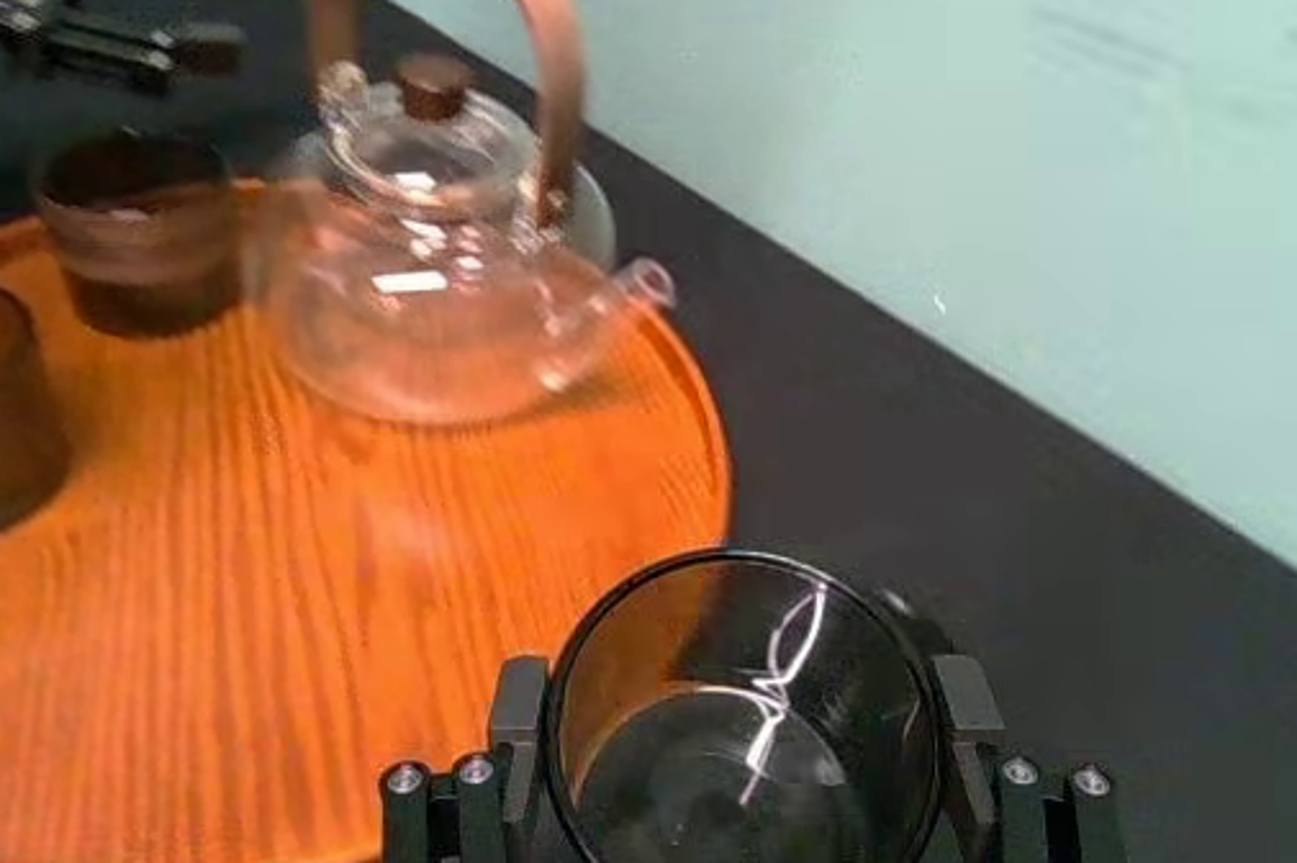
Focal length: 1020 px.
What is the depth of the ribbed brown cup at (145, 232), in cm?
36.6
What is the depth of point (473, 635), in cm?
32.6
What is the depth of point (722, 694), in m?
0.20
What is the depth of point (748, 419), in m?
0.43
